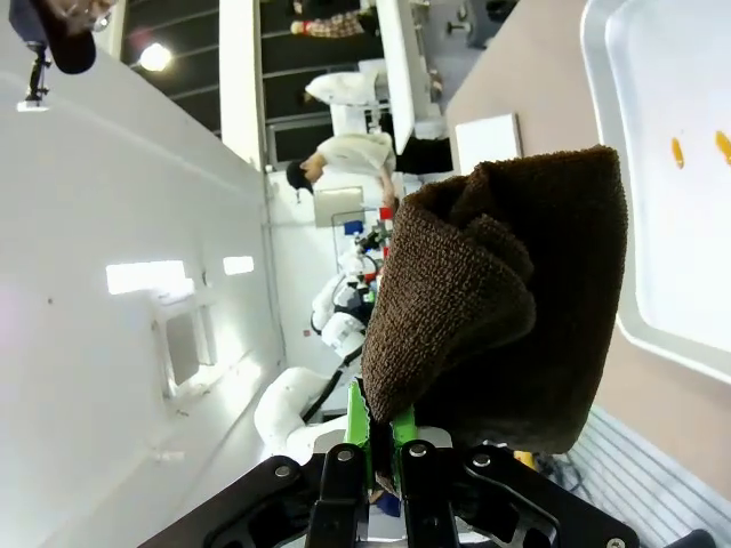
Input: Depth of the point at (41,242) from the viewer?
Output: The camera is 1.580 m from the point at (41,242).
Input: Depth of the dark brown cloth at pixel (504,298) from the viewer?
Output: The camera is 0.109 m from the dark brown cloth at pixel (504,298).
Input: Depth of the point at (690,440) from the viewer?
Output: The camera is 0.286 m from the point at (690,440).
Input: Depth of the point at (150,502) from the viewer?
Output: The camera is 2.130 m from the point at (150,502).
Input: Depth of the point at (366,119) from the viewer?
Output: The camera is 4.817 m from the point at (366,119).
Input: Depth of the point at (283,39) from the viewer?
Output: The camera is 5.794 m from the point at (283,39).
